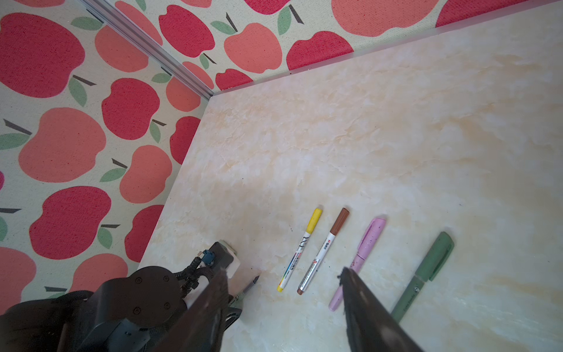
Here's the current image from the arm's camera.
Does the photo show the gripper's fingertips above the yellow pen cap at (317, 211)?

No

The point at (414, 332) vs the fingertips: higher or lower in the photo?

Lower

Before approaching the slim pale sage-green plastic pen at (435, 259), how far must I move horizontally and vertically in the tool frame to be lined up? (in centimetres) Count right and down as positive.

+17.6, +10.4

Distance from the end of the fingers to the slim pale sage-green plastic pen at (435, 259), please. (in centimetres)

22.5

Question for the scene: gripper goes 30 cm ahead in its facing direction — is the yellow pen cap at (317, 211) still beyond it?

No

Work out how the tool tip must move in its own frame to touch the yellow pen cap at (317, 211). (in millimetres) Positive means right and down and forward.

+60, +124, +202

